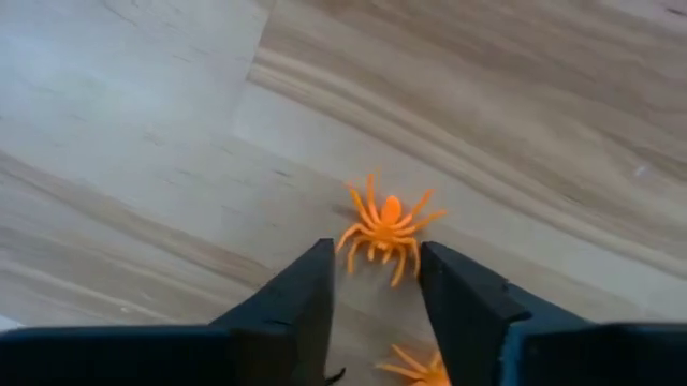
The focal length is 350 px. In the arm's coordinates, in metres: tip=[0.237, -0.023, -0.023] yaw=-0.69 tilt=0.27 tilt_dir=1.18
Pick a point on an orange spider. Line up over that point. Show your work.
Orange spider: pixel (383, 227)
Where the gripper would land: (384, 254)
Offset right in the picture ≈ -0.001 m
Offset up in the picture ≈ 0.009 m
Picture right, in the arm's axes = (cos(yaw), sin(yaw)) = (cos(-0.69), sin(-0.69)) = (0.771, -0.637)
Picture up, in the arm's axes = (-sin(yaw), cos(yaw)) = (0.637, 0.771)
Move = offset right × picture right + offset up × picture up = -0.001 × (0.771, -0.637) + 0.009 × (0.637, 0.771) = (0.005, 0.008) m
New position = tip + move = (0.237, -0.023) + (0.005, 0.008) = (0.242, -0.015) m
Distance to move = √(0.005² + 0.008²) = 0.009 m
Lined up before the move (within 0.02 m)? 0.009 < 0.02, so yes
